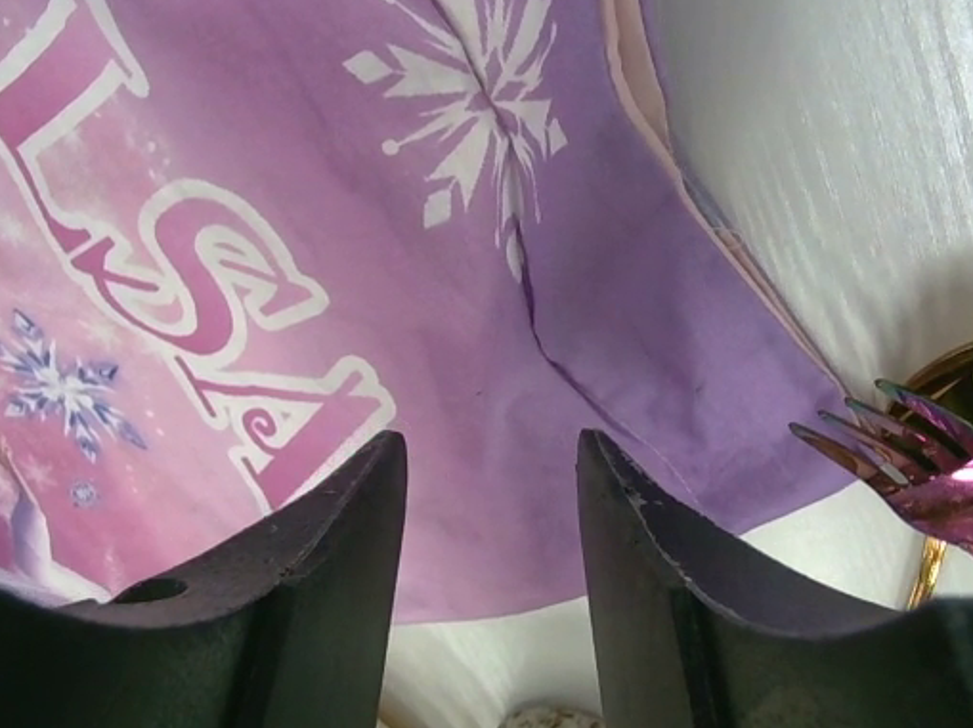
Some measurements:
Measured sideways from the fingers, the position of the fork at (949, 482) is 99 mm to the right.
